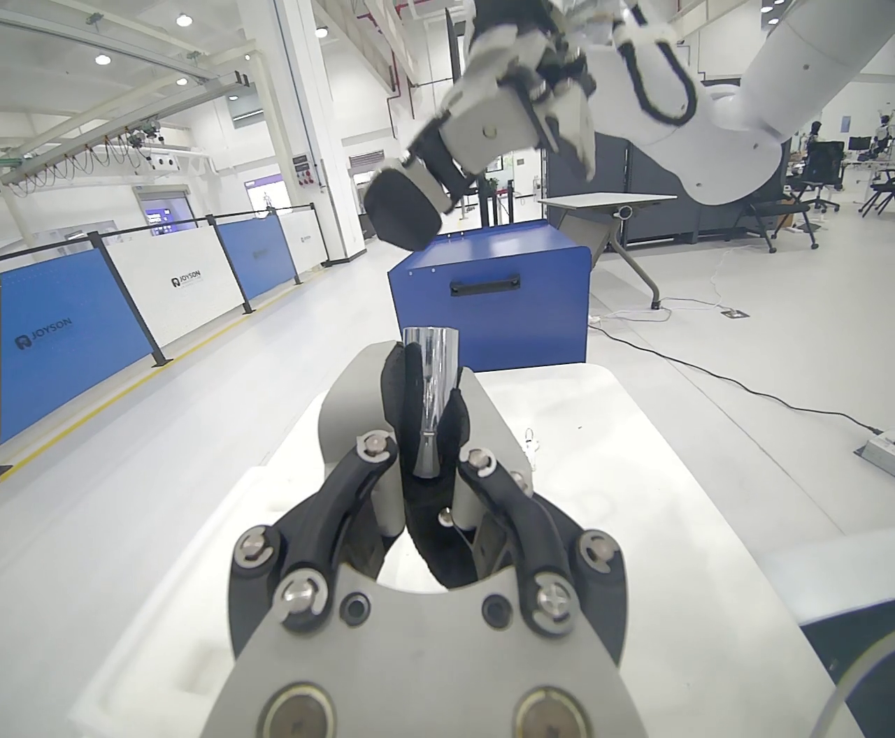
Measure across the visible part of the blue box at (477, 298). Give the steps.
Actual span ~ 39.9 cm
Edge pixels: (395, 306), (588, 288)
Apparent span = sqrt((588 - 395)**2 + (306 - 288)**2) = 194 px
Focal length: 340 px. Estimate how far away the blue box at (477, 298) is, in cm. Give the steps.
Depth = focal length * actual span / apparent span = 340 * 39.9 / 194 = 69.9 cm
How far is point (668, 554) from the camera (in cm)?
31.0
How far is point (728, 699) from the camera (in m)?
0.205
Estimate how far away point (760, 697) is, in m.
0.200
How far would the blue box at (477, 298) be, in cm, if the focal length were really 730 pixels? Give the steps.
Depth = focal length * actual span / apparent span = 730 * 39.9 / 194 = 150.1 cm
